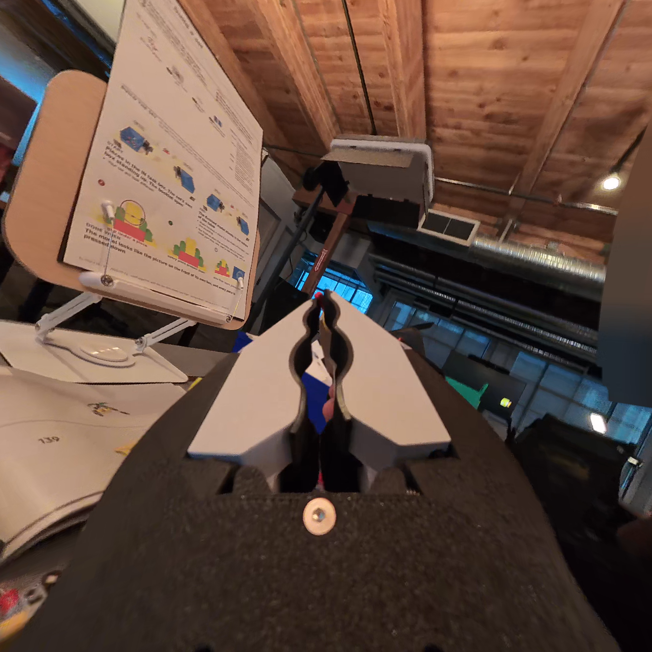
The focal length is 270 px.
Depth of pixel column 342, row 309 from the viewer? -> 11.9 centimetres.
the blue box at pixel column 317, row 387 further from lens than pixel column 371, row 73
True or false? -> False.
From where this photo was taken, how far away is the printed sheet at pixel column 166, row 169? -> 37.8 centimetres.
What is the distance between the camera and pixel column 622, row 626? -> 21.6 centimetres.
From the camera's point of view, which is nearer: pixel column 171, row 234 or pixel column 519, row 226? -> Pixel column 171, row 234.
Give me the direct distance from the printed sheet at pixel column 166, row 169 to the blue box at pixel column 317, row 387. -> 42.0 centimetres.
